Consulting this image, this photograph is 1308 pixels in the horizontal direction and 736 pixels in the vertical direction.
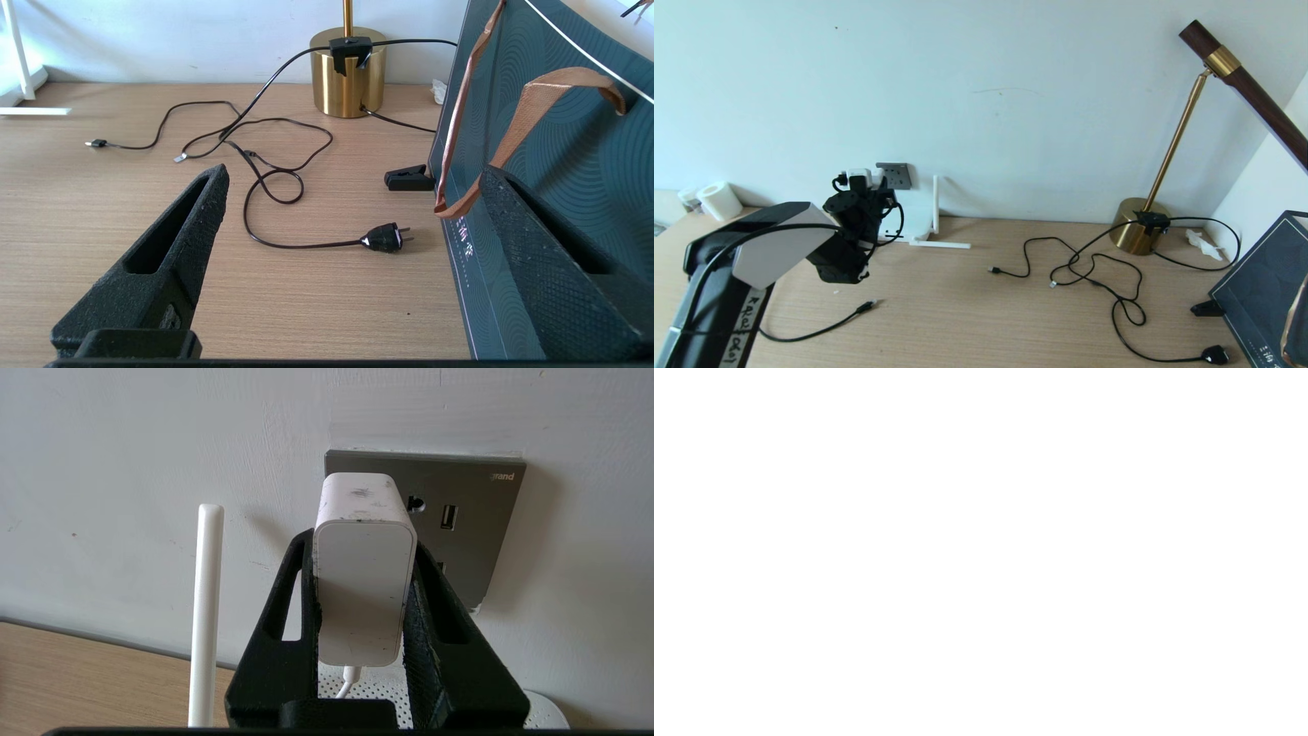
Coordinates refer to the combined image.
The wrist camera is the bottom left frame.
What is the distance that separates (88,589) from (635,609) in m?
0.355

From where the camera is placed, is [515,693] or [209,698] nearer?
[515,693]

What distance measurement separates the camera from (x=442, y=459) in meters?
0.134

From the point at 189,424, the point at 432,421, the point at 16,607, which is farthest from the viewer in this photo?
the point at 16,607

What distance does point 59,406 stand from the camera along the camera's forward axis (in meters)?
0.177

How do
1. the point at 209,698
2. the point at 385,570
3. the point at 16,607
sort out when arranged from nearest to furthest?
the point at 385,570 → the point at 209,698 → the point at 16,607

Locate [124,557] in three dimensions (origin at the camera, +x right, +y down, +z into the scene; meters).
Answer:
(-0.144, 0.001, 0.233)

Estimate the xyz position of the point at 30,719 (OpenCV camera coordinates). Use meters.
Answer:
(-0.228, 0.126, 0.253)

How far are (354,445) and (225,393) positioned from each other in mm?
63

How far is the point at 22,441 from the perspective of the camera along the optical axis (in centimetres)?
19.7

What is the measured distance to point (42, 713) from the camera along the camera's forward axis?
256 mm

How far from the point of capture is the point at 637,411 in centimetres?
11.6

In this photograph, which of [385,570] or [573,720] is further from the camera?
[573,720]

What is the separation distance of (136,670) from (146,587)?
0.266 feet

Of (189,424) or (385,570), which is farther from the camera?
(189,424)

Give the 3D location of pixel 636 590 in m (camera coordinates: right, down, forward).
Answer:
(0.143, 0.016, 0.152)

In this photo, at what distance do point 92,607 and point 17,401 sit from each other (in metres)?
0.162

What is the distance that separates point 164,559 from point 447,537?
0.182m

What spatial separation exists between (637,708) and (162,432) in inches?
11.99

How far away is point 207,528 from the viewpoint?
173mm

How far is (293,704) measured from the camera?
0.061 m

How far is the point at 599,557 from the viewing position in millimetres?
147

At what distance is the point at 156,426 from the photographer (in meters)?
0.169
